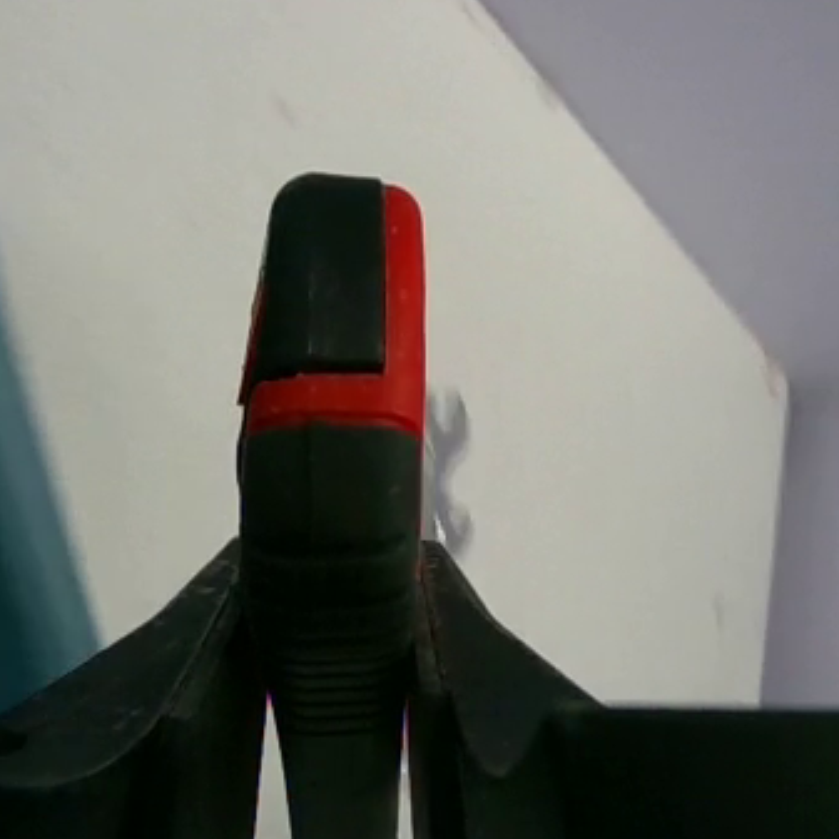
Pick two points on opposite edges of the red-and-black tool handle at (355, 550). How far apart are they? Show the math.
Actual size ≈ 2.0 cm
Opposite edges: (242, 550), (419, 550)
Size in pixels = 419 - 242 = 177 px
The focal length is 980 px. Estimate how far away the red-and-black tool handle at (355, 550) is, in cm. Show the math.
Depth = focal length · actual size / size in pixels = 980 · 2.0 / 177 = 11.1 cm
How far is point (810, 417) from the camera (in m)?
0.79
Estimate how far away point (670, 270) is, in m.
0.69
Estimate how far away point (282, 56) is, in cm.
45.7
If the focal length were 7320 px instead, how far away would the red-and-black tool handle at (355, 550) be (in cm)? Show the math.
Depth = focal length · actual size / size in pixels = 7320 · 2.0 / 177 = 82.7 cm
